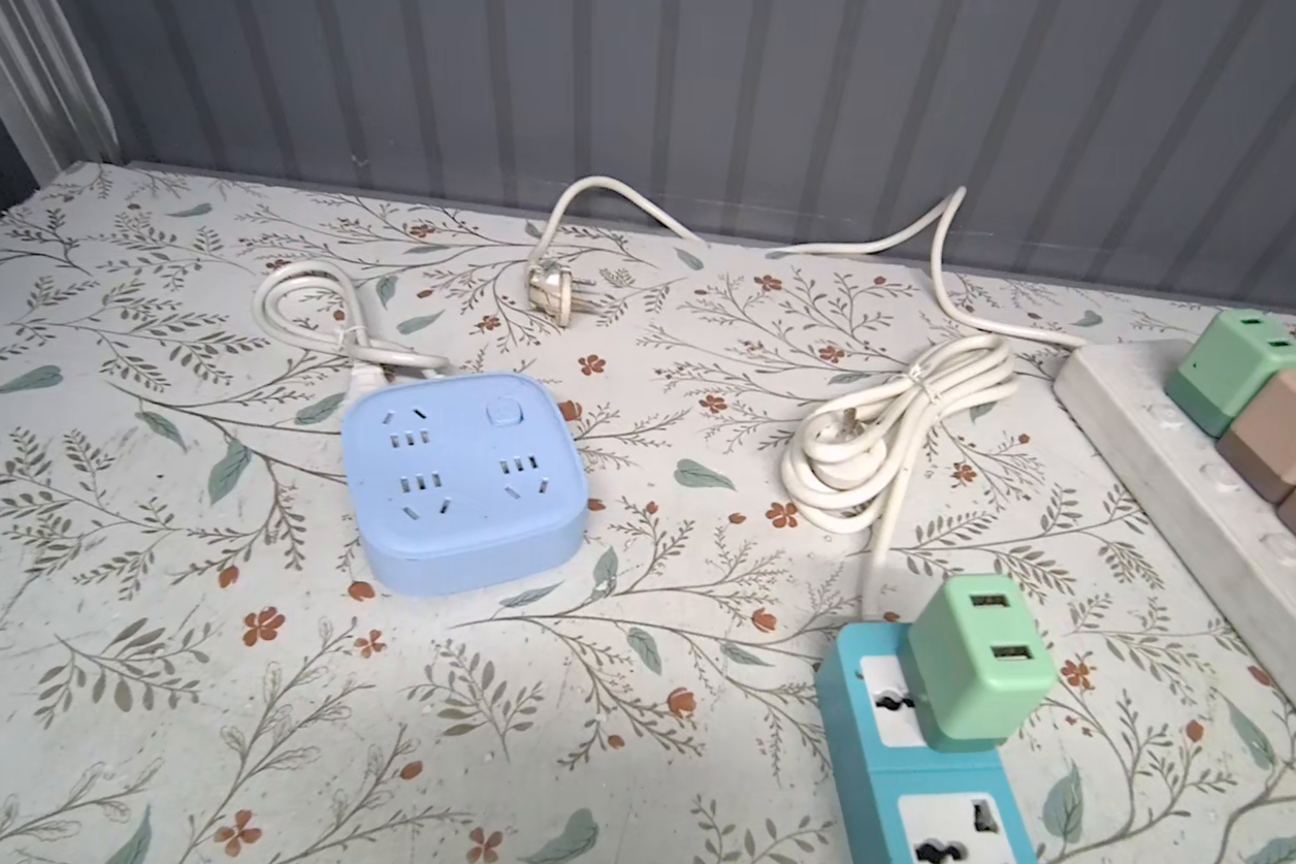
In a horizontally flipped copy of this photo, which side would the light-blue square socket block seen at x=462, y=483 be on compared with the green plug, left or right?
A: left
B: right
B
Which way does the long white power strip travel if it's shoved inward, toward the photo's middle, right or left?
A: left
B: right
A
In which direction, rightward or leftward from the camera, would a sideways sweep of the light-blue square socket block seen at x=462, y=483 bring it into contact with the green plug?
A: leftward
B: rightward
B
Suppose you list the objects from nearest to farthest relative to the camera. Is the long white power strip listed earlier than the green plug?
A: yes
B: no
B
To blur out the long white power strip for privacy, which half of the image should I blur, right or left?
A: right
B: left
A
